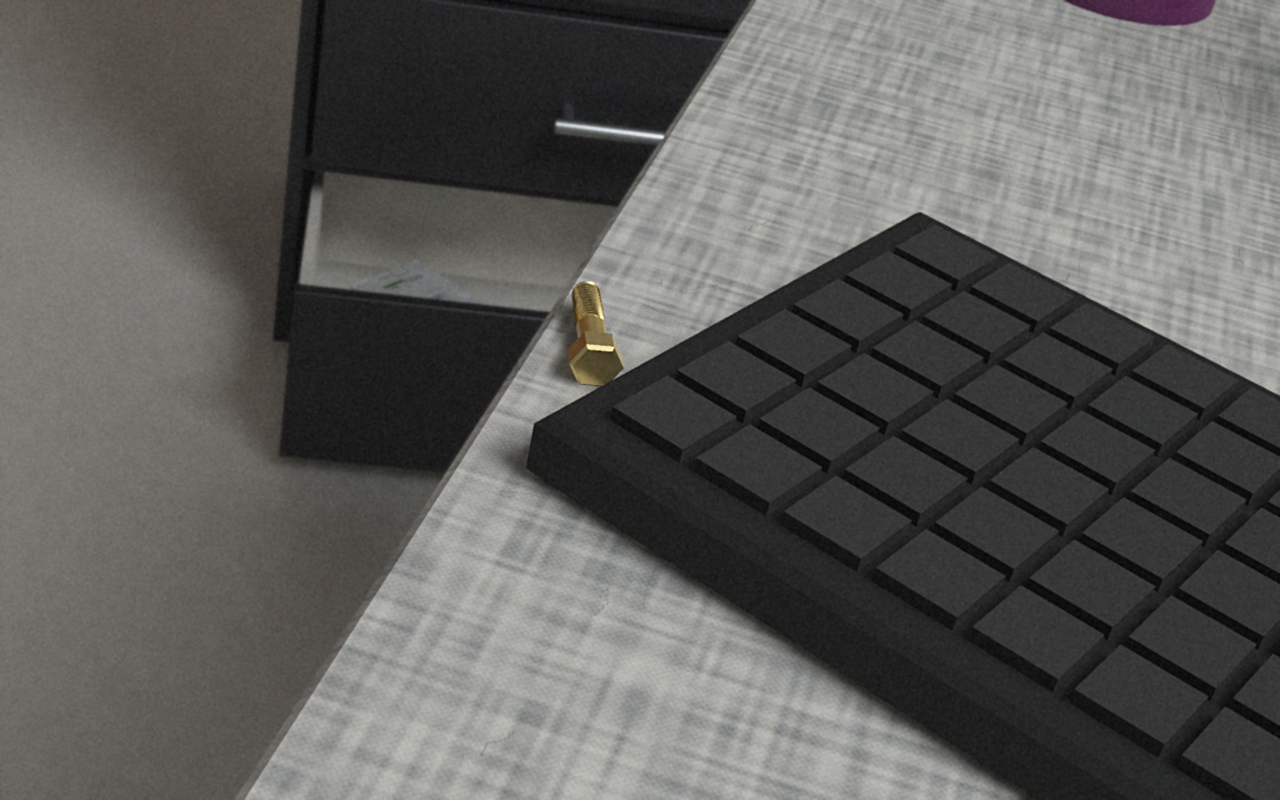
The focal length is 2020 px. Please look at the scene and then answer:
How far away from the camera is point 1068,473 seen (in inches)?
14.45

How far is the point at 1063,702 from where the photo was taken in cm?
31.9

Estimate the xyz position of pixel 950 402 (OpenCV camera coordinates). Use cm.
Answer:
(5.8, 0.0, 38.0)

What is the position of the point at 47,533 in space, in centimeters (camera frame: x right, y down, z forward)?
(-40.3, 9.1, 137.8)

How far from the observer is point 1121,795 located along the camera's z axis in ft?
1.007

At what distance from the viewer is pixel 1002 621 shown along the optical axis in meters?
0.328

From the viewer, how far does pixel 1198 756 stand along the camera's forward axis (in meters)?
0.309

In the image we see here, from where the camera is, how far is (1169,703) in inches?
12.54

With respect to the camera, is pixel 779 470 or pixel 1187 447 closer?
pixel 779 470

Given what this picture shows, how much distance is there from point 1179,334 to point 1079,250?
3.6 centimetres

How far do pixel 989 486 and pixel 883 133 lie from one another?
0.170 meters

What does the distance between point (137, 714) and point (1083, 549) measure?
100.0 centimetres

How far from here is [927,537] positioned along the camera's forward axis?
343 millimetres

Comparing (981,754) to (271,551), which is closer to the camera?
(981,754)

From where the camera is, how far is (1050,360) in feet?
1.308

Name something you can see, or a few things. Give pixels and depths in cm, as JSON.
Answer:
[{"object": "bolt", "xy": [593, 339], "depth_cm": 39.0}]

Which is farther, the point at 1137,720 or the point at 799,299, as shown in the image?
the point at 799,299

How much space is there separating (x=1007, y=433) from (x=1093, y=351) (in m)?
0.041
